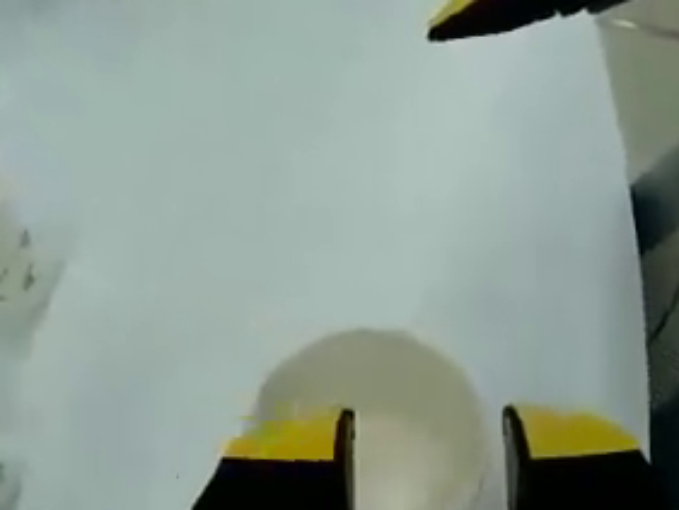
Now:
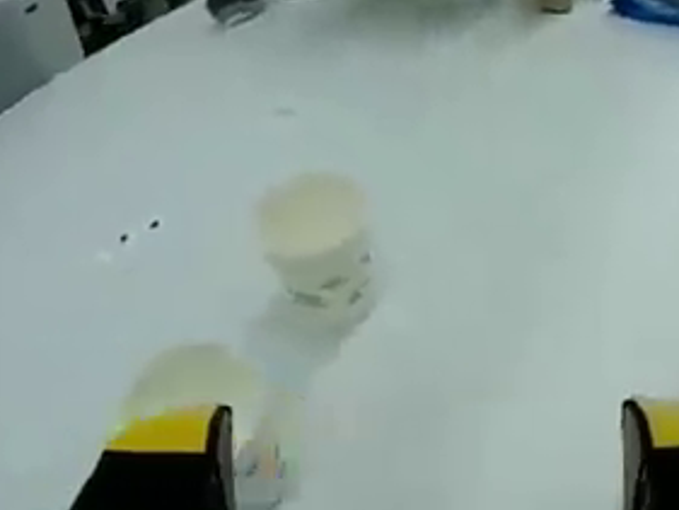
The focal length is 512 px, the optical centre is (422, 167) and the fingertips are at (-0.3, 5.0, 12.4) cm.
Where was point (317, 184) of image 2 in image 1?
out of view
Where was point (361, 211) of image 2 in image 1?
out of view
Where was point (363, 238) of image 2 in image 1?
[10, 224]
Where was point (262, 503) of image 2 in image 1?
out of view
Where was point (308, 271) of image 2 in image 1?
out of view
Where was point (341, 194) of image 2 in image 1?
out of view
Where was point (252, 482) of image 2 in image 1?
out of view
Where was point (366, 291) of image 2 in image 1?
[37, 274]
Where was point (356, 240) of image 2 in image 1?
out of view
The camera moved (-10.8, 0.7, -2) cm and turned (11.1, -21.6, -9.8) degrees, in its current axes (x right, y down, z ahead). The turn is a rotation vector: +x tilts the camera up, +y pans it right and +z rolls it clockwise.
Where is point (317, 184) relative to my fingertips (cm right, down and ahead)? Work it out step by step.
Same point in image 1: out of view, so can't triangulate
Estimated depth ~ 31.8 cm
Right of the camera = (x - centre x) * depth / focal length = (317 - 422) * 31.8 / 512 = -6.5 cm
Down from the camera = (y - centre y) * depth / focal length = (184 - 167) * 31.8 / 512 = 1.1 cm
From the fingertips = (right, down, depth) - fingertips = (-6.5, 1.1, 31.8) - (-0.3, 5.0, 12.4) = (-6.2, -3.9, 19.4) cm
Would closing now pinch that exact spot? no
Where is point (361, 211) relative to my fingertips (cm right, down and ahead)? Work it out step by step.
Same point in image 1: out of view, so can't triangulate
Estimated depth ~ 29.8 cm
Right of the camera = (x - centre x) * depth / focal length = (361 - 422) * 29.8 / 512 = -3.6 cm
Down from the camera = (y - centre y) * depth / focal length = (211 - 167) * 29.8 / 512 = 2.6 cm
From the fingertips = (right, down, depth) - fingertips = (-3.6, 2.6, 29.8) - (-0.3, 5.0, 12.4) = (-3.3, -2.4, 17.4) cm
Would closing now pinch that exact spot? no
